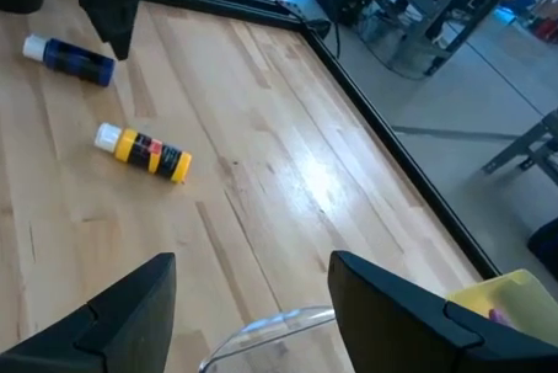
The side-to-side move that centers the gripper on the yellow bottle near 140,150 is 3.9 inches left.
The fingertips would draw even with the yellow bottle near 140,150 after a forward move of 12.3 inches.
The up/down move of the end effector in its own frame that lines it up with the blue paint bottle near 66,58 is 2.0 inches up.
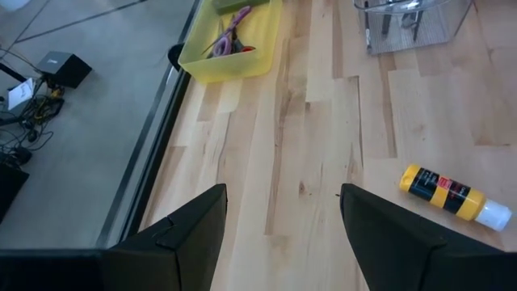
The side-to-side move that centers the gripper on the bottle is 7.5 inches right.
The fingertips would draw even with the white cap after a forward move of 4.9 inches.
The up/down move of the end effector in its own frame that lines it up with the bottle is 3.4 inches down.
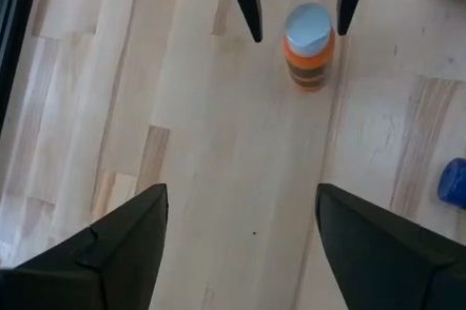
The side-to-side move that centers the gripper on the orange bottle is 1.9 inches right.
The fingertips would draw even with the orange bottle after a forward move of 4.4 inches.
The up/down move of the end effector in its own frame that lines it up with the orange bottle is 1.7 inches up.
